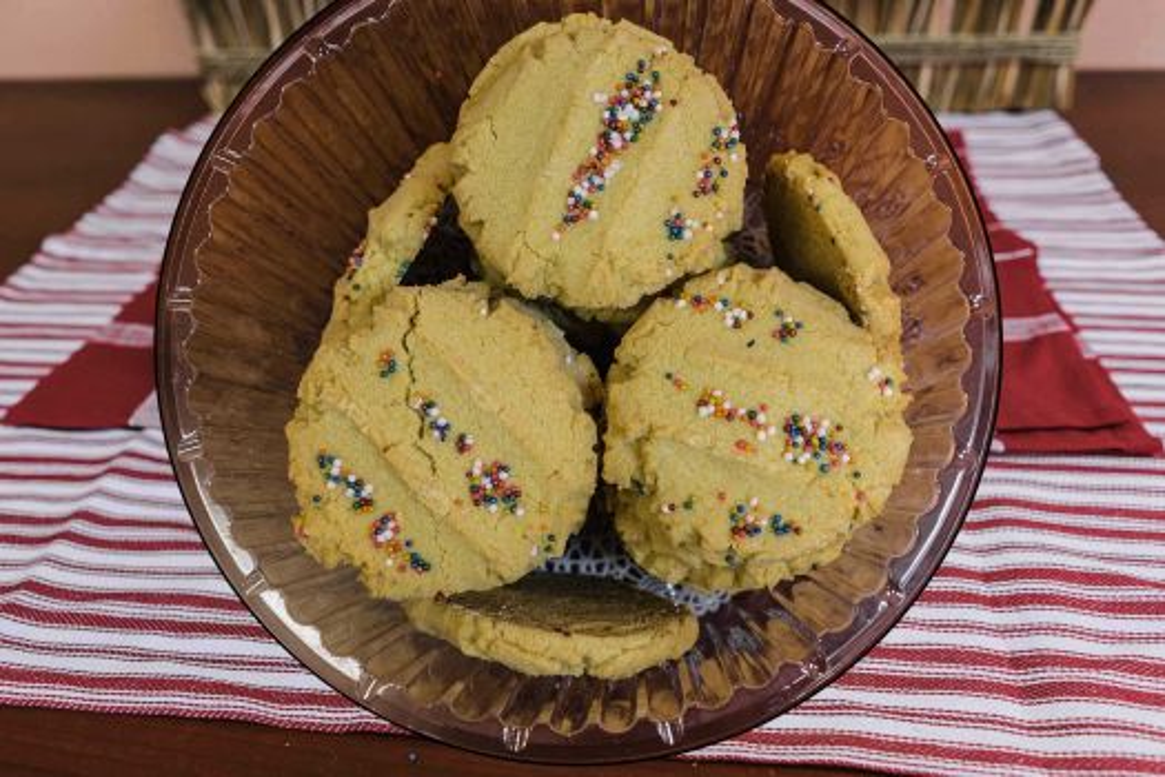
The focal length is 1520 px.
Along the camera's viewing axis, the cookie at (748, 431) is 34.6 centimeters out.
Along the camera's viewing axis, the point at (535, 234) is 34.4 centimeters out.
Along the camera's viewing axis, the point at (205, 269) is 36.9 centimeters out.
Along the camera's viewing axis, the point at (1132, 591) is 41.3 centimeters out.
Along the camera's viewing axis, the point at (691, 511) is 34.7 centimeters out.
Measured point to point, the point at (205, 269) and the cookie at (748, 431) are 13.7 centimeters apart.
